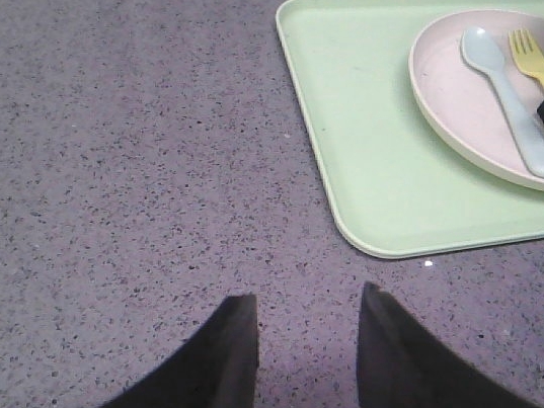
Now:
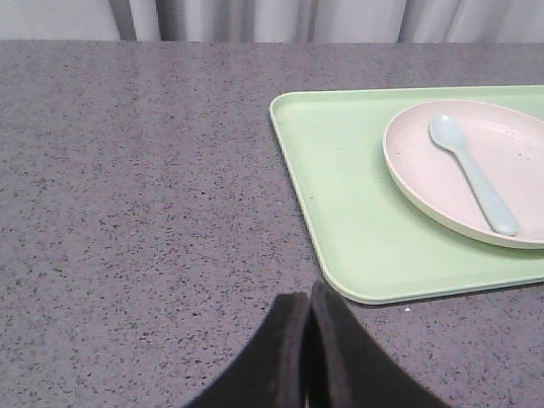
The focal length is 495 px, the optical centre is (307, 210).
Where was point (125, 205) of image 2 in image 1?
[110, 135]
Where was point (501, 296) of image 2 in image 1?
[534, 247]
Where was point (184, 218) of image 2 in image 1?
[178, 152]
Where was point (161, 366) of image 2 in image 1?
[155, 328]
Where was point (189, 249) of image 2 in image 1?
[185, 190]
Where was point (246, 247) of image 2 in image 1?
[249, 188]
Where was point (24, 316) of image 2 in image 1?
[1, 268]
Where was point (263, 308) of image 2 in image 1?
[268, 261]
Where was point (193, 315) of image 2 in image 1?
[190, 268]
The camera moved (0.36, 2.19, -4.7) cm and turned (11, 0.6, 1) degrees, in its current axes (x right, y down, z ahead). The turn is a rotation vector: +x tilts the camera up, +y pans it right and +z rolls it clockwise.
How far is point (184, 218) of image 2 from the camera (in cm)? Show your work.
In image 1: (178, 152)
Lens distortion: small
With the camera's turn undone = (178, 152) rotated by (-11, -0.6, -1) degrees = (173, 250)
Disparity in y = 250 - 218 = 32 px
Pixels from centre = 250 - 210 = 40 px
Depth = (focal length * move down - pixels from centre * move ahead) / disparity = (495 * 2.19 - 40 * (-4.7)) / 32 = (1084.05 - (-188)) / 32 = 1272.05 / 32 = 39.8 cm
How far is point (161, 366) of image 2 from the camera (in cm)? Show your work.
In image 1: (155, 328)
Lens distortion: small
With the camera's turn undone = (155, 328) rotated by (-11, -0.6, -1) degrees = (142, 438)
Disparity in y = 438 - 366 = 72 px
Pixels from centre = 438 - 210 = 228 px
Depth = (focal length * move down - pixels from centre * move ahead) / disparity = (495 * 2.19 - 228 * (-4.7)) / 72 = (1084.05 - (-1071.6)) / 72 = 2155.65 / 72 = 29.9 cm
